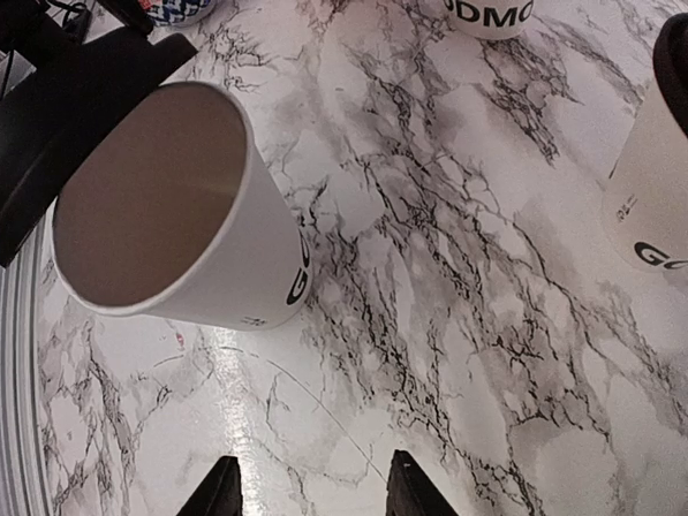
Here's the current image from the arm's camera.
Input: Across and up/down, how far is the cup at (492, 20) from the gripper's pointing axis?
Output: Right 4.7 inches, then up 5.8 inches.
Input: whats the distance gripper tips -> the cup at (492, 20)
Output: 10.8 inches.
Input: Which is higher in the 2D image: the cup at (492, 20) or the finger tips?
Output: The cup at (492, 20).
